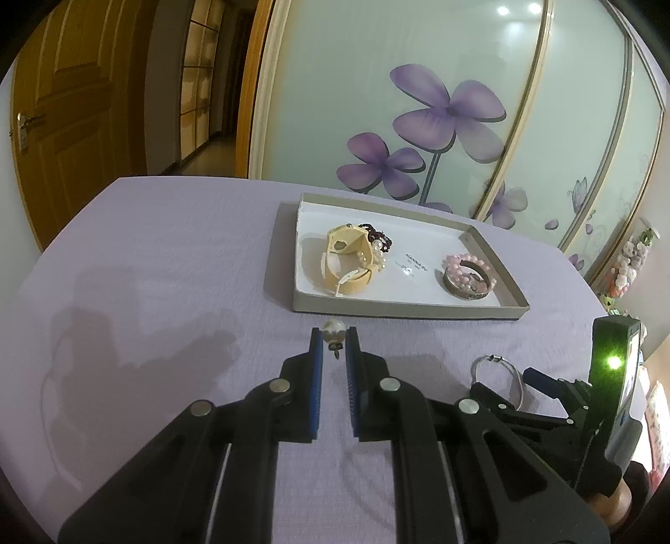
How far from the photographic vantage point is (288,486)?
0.387 ft

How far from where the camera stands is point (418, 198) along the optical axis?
0.82 metres

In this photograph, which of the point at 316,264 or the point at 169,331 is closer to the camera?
the point at 169,331

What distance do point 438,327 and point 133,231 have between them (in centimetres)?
37.9

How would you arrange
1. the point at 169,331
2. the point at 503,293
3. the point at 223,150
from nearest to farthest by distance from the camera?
1. the point at 169,331
2. the point at 503,293
3. the point at 223,150

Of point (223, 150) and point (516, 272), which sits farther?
point (223, 150)

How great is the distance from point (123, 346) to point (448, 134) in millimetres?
882

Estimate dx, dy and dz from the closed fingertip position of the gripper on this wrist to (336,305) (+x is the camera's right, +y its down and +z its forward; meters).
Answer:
(0.002, -0.007, 0.088)

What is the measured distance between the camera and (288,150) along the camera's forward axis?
2.226 feet

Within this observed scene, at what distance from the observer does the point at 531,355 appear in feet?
0.77

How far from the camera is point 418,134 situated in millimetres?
660

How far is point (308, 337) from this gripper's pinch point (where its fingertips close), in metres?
0.08

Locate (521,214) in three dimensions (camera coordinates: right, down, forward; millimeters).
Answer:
(842, -266, 914)

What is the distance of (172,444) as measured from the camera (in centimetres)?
4.8

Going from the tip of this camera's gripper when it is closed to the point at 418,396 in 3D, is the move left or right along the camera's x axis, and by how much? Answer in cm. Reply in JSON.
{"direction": "right", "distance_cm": 2.6}

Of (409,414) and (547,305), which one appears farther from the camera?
(547,305)

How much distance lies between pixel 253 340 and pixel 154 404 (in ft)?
0.32

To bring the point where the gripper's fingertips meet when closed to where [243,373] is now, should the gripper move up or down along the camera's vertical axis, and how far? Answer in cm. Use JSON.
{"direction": "down", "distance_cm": 4.0}

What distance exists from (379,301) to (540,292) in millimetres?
351

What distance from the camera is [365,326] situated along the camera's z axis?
0.23 m

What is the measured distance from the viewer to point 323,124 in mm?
631

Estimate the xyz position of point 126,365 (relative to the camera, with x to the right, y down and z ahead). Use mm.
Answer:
(-164, 73, 143)

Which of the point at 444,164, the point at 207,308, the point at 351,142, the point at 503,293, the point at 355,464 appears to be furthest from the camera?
the point at 444,164

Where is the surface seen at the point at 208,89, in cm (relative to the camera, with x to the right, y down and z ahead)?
(-152.5, -222.6, 225.1)

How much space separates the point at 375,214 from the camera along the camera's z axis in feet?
1.21

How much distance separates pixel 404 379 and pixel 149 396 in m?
0.20
